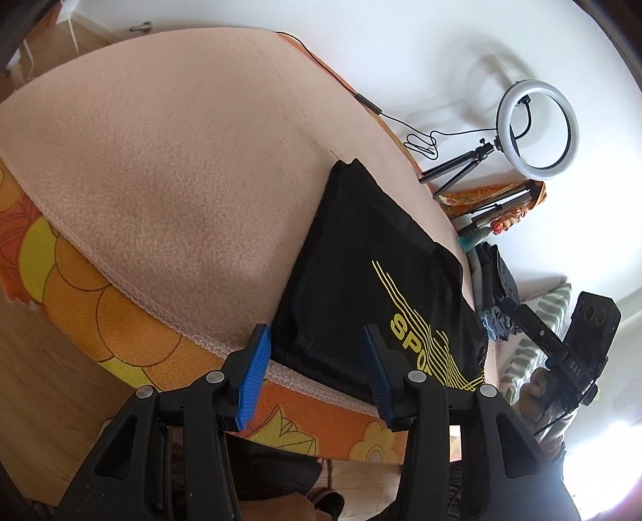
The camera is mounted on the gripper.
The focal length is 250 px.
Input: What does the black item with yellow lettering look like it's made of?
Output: It looks like it's made of soft fabric.
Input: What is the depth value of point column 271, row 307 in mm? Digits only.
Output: 135
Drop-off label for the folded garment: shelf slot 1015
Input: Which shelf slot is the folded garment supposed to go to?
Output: The folded garment should go to shelf slot 1015.
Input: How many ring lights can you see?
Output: There is one ring light.
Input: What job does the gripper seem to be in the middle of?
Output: Folding or handling a black shirt
